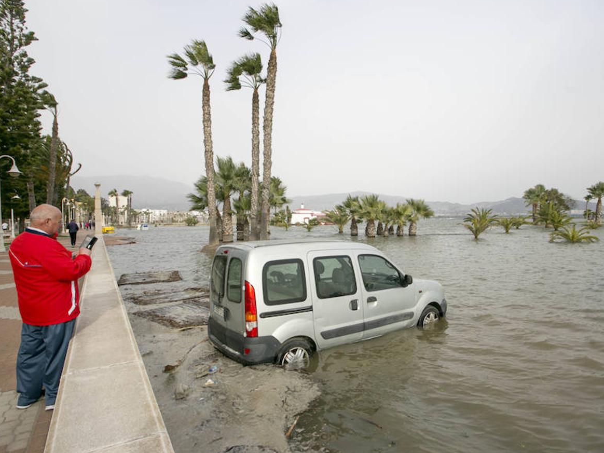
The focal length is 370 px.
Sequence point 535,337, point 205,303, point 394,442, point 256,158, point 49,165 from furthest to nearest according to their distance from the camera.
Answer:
point 49,165
point 256,158
point 205,303
point 535,337
point 394,442

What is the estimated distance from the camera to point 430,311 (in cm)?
722

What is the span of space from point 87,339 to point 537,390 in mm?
6168

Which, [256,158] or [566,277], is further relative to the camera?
[256,158]

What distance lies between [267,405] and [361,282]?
2.43m

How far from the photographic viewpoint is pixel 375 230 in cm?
4516

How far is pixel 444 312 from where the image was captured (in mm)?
7474

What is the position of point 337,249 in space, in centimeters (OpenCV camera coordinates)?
(57, 36, 585)

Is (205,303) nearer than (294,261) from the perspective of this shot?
No

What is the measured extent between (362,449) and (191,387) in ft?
7.85

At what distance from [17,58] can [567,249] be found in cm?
4383

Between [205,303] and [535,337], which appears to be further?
[205,303]

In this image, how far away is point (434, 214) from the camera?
40611 mm

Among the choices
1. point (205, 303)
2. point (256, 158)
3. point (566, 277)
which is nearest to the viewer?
point (205, 303)

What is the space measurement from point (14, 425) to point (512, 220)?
53866 millimetres

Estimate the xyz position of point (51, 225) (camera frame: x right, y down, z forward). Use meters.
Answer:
(-2.62, -0.01, 3.96)

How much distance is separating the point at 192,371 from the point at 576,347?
6.45 m

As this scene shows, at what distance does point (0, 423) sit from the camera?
13.0ft

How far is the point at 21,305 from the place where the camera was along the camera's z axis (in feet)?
12.7

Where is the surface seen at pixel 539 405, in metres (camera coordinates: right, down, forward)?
(2.92, 2.20, 4.43)

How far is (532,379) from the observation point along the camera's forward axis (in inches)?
202

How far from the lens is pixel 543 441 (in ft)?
12.1

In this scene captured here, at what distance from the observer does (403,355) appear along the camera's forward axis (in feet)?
19.5
